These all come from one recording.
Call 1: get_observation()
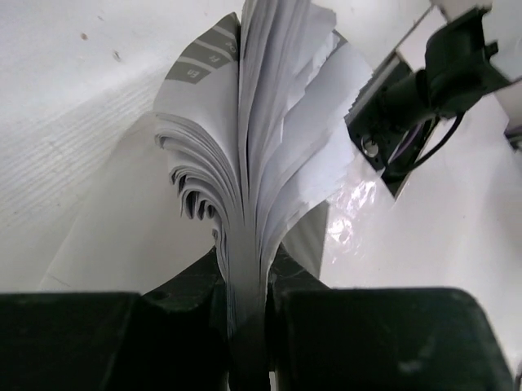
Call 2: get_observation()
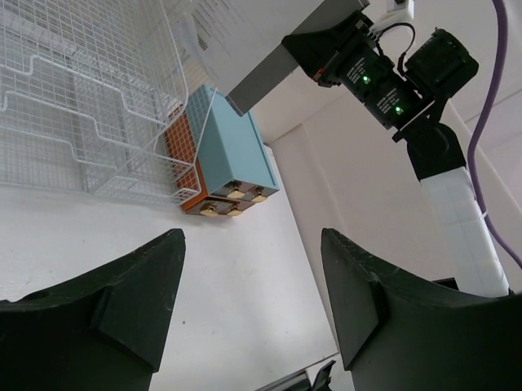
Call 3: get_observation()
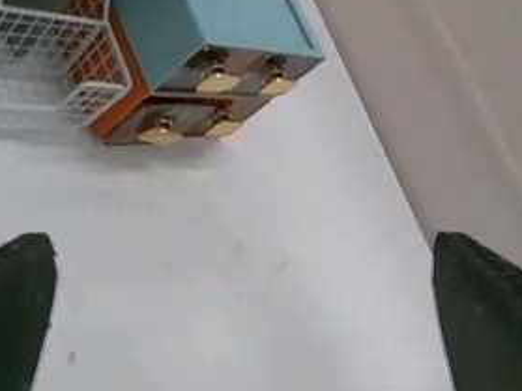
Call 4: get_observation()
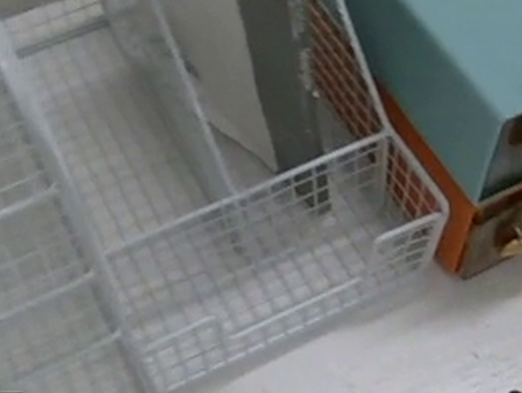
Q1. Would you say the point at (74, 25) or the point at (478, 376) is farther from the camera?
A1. point at (74, 25)

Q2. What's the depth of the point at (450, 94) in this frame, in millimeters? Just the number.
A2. 401

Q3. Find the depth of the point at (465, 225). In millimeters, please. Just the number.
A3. 440

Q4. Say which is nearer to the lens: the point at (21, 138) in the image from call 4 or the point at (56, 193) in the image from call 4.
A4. point at (56, 193) in the image from call 4

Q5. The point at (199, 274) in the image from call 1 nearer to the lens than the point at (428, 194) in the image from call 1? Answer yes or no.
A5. Yes

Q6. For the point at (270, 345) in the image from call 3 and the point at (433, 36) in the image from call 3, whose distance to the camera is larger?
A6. point at (433, 36) in the image from call 3

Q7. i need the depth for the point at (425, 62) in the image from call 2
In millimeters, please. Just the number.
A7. 379

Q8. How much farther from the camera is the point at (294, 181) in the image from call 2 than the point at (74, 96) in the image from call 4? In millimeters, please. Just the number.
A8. 511

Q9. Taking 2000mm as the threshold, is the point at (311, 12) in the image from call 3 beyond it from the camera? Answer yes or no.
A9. No

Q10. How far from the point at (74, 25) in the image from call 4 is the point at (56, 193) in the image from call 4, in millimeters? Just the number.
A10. 373

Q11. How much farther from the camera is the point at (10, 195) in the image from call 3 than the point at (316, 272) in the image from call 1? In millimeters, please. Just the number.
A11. 210

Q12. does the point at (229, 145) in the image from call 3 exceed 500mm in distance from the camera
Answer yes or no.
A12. Yes

